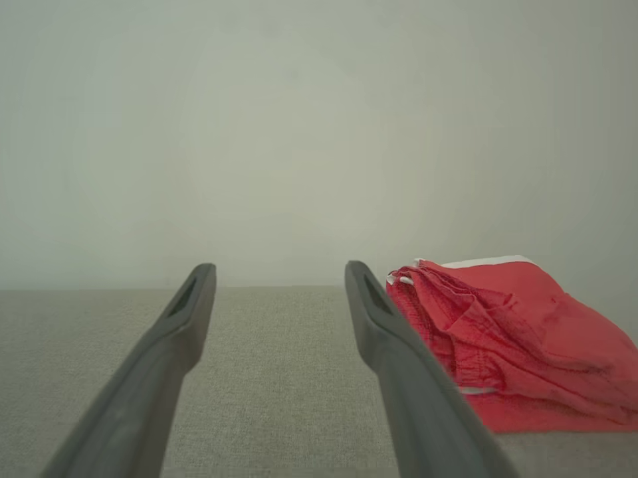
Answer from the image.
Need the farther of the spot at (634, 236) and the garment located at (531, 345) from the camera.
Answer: spot at (634, 236)
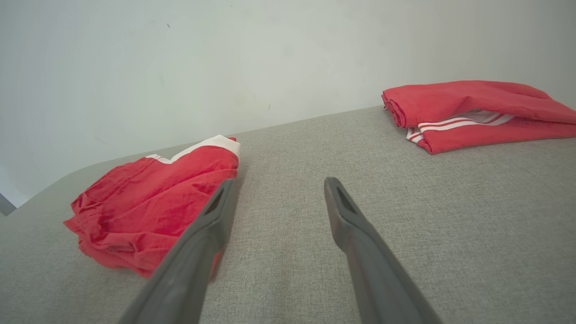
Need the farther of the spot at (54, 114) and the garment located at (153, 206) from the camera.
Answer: spot at (54, 114)
